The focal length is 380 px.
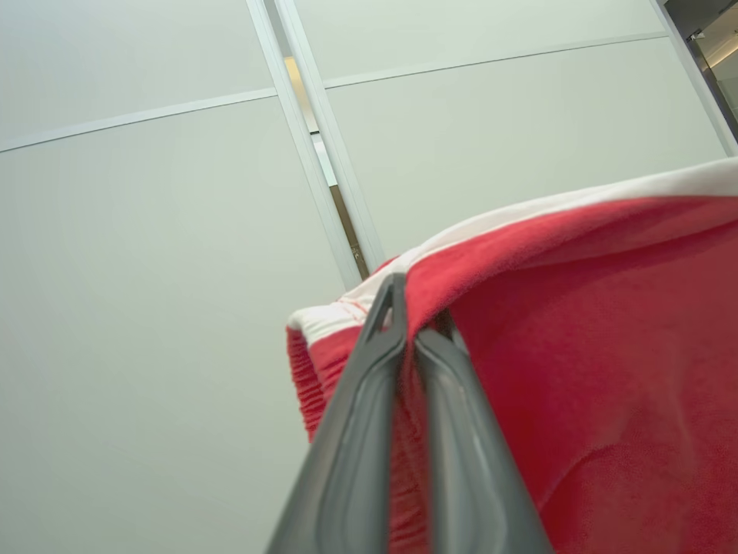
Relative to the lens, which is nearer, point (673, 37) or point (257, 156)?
point (257, 156)

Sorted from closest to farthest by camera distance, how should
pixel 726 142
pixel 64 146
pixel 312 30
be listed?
pixel 64 146 < pixel 312 30 < pixel 726 142

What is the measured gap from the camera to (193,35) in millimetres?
694

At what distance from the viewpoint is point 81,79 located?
25.62 inches

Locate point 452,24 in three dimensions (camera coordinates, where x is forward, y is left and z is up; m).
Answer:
(0.795, -0.185, 0.563)

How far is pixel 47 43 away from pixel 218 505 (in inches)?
32.50

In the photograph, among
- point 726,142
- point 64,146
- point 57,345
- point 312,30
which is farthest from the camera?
point 726,142

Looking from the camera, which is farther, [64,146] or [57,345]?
[64,146]

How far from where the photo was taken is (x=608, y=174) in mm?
776

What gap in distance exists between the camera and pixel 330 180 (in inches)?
27.13

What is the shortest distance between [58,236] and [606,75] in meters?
1.157

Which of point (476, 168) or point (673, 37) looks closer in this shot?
point (476, 168)

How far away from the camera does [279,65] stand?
0.708m

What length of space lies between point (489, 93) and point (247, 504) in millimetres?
878

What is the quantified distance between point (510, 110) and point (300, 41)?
1.492 ft

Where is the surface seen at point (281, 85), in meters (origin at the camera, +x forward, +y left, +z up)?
(0.702, 0.163, 0.360)

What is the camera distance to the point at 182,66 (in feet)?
2.233

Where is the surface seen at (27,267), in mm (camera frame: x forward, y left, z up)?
(592, 521, 15)

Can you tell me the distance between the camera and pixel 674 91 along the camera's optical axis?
0.831 m

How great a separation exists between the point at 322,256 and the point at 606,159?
66.4 centimetres

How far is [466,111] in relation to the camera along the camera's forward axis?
29.77 inches

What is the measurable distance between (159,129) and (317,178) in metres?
0.279

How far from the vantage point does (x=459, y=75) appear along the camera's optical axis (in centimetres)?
77.0
